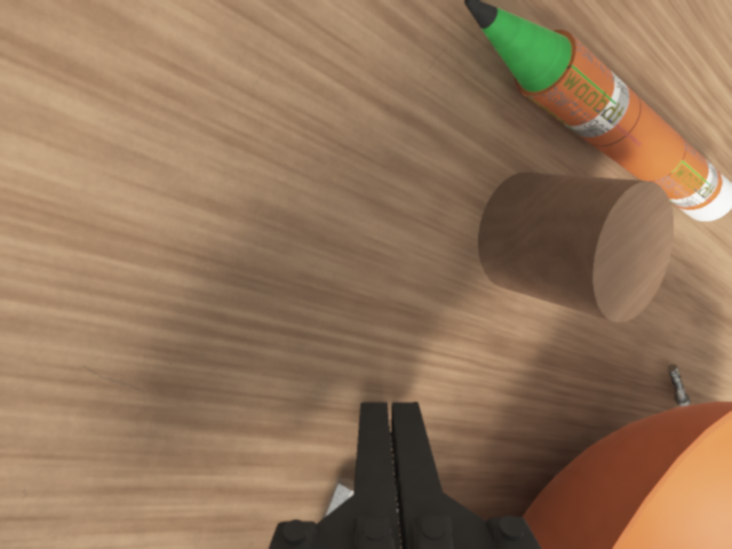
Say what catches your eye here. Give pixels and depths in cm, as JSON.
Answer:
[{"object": "marker", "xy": [603, 110], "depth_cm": 14.4}, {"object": "cylinder", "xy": [579, 241], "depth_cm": 12.5}, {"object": "bolt", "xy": [677, 387], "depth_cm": 23.9}]

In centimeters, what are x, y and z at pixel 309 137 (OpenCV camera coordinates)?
(-1.2, -2.9, 11.4)

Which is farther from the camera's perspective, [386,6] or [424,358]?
[424,358]

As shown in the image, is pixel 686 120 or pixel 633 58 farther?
pixel 686 120

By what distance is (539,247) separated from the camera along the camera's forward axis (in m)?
0.134

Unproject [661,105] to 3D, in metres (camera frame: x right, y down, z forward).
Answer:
(0.106, -0.060, 0.190)

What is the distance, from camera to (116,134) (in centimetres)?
9.3

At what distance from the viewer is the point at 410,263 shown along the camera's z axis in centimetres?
13.8

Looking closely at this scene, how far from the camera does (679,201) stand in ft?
0.627

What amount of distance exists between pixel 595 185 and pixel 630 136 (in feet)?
0.120

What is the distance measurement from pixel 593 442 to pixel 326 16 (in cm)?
18.7

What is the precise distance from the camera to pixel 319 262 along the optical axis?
122 mm

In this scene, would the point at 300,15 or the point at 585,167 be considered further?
the point at 585,167

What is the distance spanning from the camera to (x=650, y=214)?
5.18 inches

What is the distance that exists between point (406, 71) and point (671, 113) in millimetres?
125

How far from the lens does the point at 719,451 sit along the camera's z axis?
219mm

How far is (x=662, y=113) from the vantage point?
19.1cm
